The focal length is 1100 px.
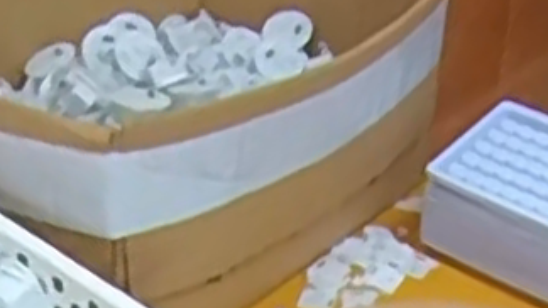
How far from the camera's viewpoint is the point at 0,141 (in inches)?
19.95

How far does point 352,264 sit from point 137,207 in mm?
177

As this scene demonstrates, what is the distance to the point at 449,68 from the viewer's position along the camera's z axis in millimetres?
1427

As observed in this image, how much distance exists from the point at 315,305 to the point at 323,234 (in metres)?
0.040

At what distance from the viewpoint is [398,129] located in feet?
2.144

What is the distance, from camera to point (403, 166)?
673 millimetres

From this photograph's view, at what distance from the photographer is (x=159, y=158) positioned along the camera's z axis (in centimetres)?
49.5

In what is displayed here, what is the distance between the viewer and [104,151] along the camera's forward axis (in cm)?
48.3

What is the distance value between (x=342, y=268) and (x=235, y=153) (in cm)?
14.6

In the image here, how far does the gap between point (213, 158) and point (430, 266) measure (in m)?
0.188

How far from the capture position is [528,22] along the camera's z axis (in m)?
1.414

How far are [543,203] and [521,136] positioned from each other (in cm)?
6.4

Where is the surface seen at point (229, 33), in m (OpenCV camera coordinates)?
(-0.028, -0.078, 0.717)

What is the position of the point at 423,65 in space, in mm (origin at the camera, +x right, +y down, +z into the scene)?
(88, -53, 645)

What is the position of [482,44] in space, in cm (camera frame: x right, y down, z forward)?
(27.1, -14.2, 141.0)

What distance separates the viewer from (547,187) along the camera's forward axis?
0.624 meters

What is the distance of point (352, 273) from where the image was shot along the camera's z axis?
2.074ft
